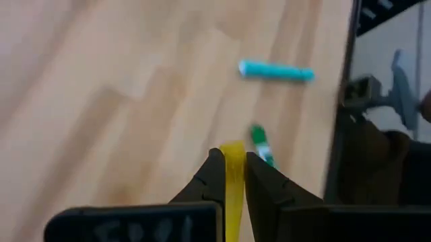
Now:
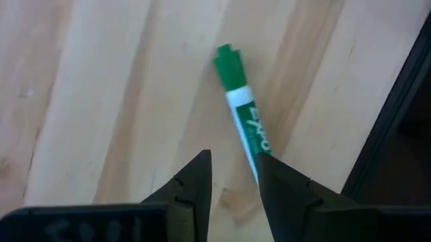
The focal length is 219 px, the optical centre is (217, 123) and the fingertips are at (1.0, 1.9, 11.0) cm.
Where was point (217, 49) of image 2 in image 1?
[252, 126]
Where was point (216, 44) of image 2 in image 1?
[251, 124]
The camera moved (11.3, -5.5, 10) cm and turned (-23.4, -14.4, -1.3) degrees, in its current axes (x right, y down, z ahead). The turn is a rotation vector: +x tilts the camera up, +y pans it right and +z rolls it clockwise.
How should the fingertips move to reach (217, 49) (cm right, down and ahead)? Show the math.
Same point in image 1: (252, 126)
Lens distortion: small
With the camera's turn undone = (252, 126) rotated by (23.4, 14.4, 1.3) degrees = (320, 29)
Parallax in x = 320 - 217 = 103 px
Pixels from centre = 320 - 217 = 103 px
Depth = (focal length * move right - pixels from centre * move ahead) / parallax = (219 * 11.3 - 103 * 10) / 103 = (2474.7 - 1030) / 103 = 1444.7 / 103 = 14.0 cm
Right of the camera = (x - centre x) * depth / focal length = (217 - 217) * 14.0 / 219 = 0.0 cm
Down from the camera = (y - centre y) * depth / focal length = (49 - 123) * 14.0 / 219 = -4.7 cm
From the fingertips = (right, down, depth) - fingertips = (0.0, -4.7, 14.0) - (1.0, 1.9, 11.0) = (-1.0, -6.6, 3.0) cm
If I closed now, would that point be between the fingertips? no
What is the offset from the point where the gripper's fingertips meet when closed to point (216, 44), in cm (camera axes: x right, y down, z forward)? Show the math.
Same point in image 1: (251, 124)
Lens distortion: small
With the camera's turn undone = (251, 124) rotated by (23.4, 14.4, 1.3) degrees = (319, 27)
Parallax in x = 319 - 216 = 103 px
Pixels from centre = 319 - 217 = 102 px
Depth = (focal length * move right - pixels from centre * move ahead) / parallax = (219 * 11.3 - 102 * 10) / 103 = (2474.7 - 1020) / 103 = 1454.7 / 103 = 14.1 cm
Right of the camera = (x - centre x) * depth / focal length = (216 - 217) * 14.1 / 219 = -0.1 cm
Down from the camera = (y - centre y) * depth / focal length = (44 - 123) * 14.1 / 219 = -5.1 cm
From the fingertips = (right, down, depth) - fingertips = (-0.1, -5.1, 14.1) - (1.0, 1.9, 11.0) = (-1.1, -7.0, 3.1) cm
If I closed now, would that point be between the fingertips? no
